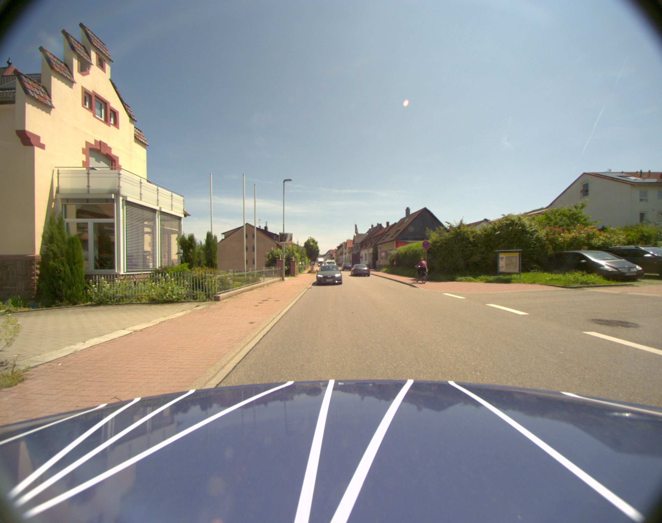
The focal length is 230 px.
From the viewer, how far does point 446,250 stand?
54.5 feet

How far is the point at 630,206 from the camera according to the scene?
96.3 ft

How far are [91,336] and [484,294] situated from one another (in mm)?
13676

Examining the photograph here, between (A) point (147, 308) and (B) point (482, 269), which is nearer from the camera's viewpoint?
(A) point (147, 308)

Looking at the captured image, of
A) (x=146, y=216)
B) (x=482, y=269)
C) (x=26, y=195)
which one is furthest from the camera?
(x=482, y=269)

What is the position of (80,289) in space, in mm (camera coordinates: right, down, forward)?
(-9683, 966, 8955)

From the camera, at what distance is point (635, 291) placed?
9.39 metres

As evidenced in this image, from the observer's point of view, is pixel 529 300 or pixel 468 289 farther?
pixel 468 289

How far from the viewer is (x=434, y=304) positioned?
339 inches

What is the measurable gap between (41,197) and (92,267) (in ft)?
10.7

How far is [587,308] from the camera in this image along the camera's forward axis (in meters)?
7.09

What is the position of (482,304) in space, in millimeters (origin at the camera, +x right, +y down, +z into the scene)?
(5478, 1475, 8506)

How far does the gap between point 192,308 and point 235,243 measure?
45.8 metres

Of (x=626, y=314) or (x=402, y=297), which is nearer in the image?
(x=626, y=314)

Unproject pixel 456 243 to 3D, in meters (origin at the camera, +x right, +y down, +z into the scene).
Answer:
(8.59, -1.43, 16.11)

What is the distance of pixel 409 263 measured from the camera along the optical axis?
77.8 ft

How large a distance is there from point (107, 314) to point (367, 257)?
4866 cm

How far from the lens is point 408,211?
132 feet

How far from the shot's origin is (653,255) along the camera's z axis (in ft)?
41.9

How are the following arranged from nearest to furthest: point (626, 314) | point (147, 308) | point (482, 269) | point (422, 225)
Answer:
point (626, 314) < point (147, 308) < point (482, 269) < point (422, 225)

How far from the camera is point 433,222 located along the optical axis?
35.0 meters

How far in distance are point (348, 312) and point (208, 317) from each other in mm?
4306

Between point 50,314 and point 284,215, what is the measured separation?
44.5 feet
